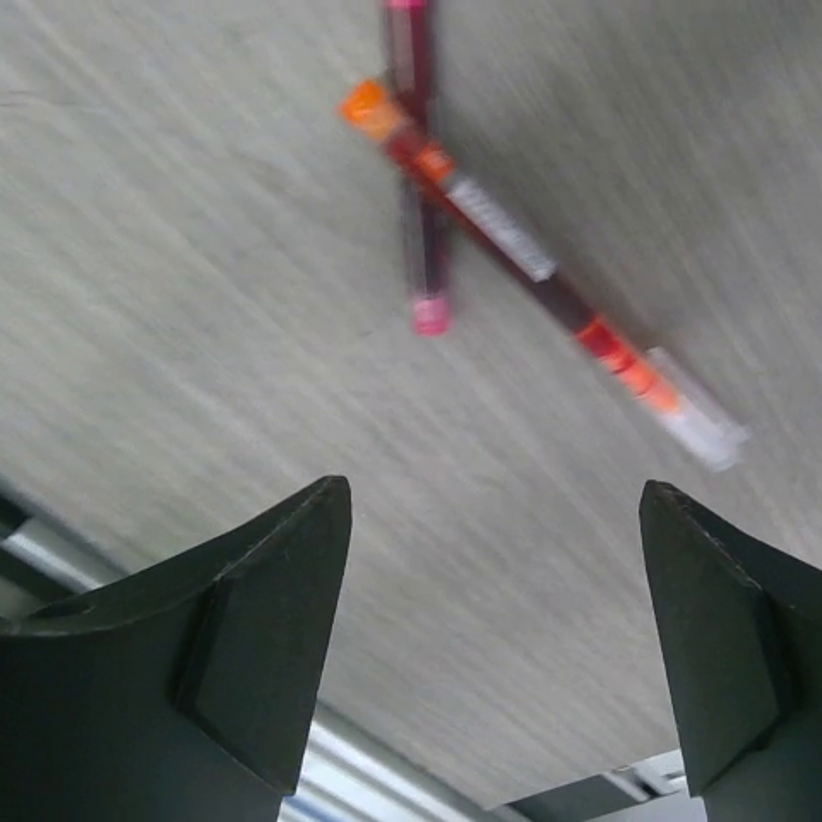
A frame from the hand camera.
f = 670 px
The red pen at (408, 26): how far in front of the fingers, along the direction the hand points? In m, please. Roughly 0.067 meters
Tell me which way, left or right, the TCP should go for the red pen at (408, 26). Left
